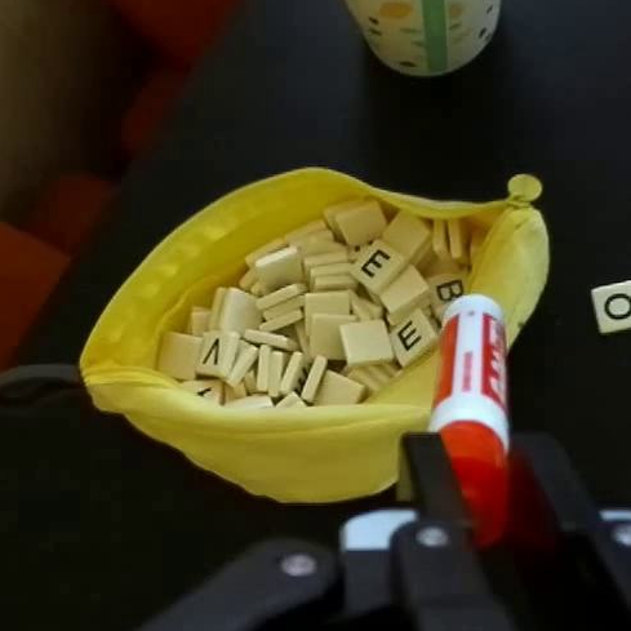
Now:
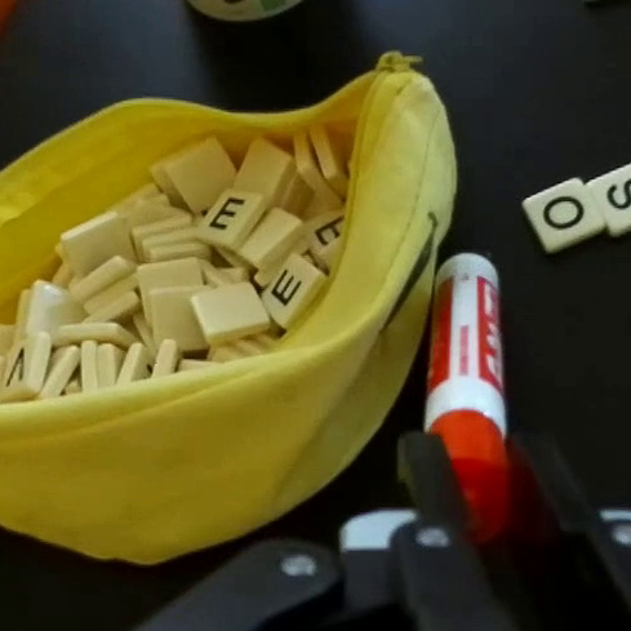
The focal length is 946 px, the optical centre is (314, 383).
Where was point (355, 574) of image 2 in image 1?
on the gripper
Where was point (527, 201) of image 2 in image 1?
[594, 291]
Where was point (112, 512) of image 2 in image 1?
[271, 474]
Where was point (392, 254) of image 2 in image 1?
hidden
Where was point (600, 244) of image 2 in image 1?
out of view
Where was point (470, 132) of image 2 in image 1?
[567, 219]
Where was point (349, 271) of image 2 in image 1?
hidden
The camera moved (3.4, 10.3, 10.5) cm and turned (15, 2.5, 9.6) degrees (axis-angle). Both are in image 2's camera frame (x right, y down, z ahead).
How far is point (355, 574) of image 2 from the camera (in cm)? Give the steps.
Same point in image 1: it moves with the camera, so can't triangulate
Depth ≈ 12.8 cm
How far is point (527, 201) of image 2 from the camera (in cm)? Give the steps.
Same point in image 1: (594, 291)
Lens distortion: small
Corrected for the turn = (594, 291) rotated by (-15, -2.5, -9.6) degrees = (552, 497)
Parallax in y = 497 - 201 = 296 px
Pixels from centre = 497 - 383 = 114 px
Depth = (focal length × move down - pixels from centre × move ahead) / parallax = (946 × 10.3 - 114 × 10.5) / 296 = (9743.8 - 1197) / 296 = 8546.8 / 296 = 28.9 cm
